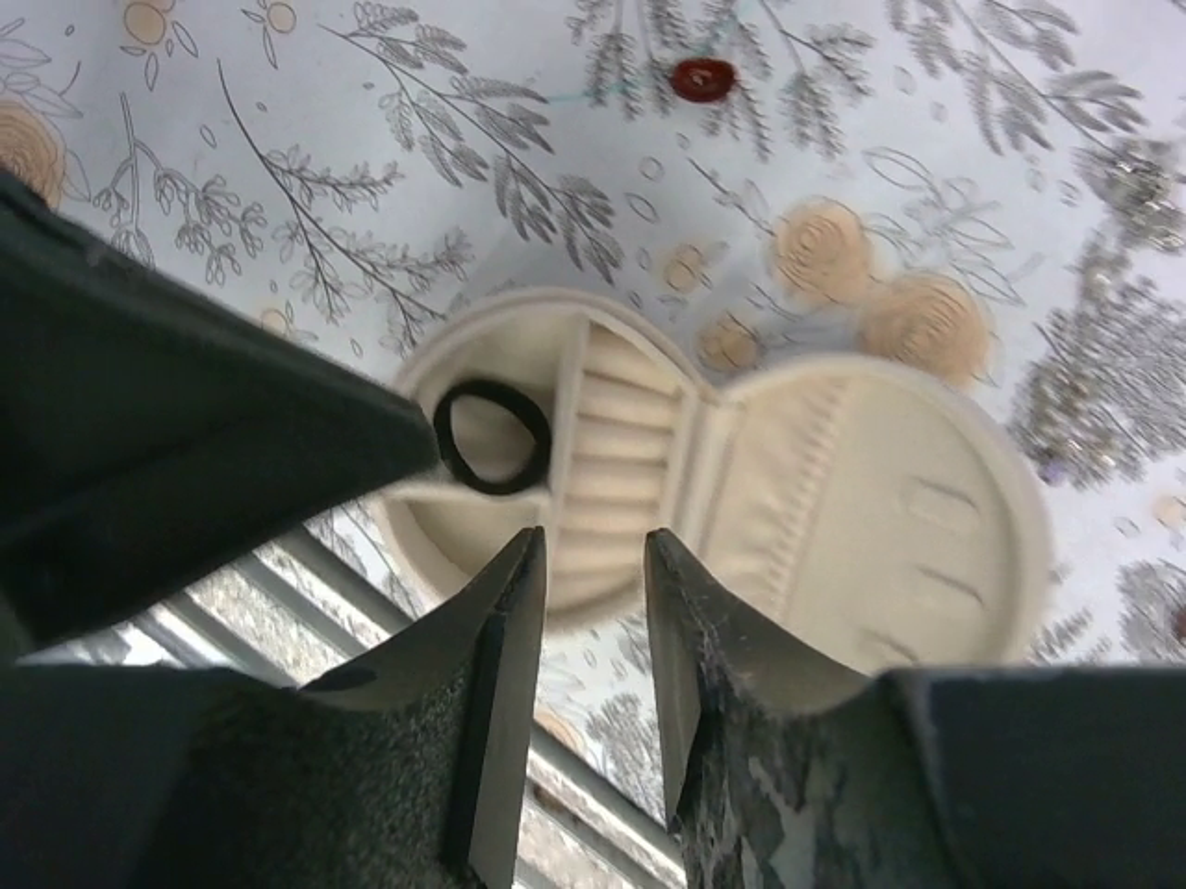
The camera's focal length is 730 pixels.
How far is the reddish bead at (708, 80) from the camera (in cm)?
20.2
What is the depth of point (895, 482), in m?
0.178
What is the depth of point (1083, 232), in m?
0.209
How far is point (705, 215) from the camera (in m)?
0.215
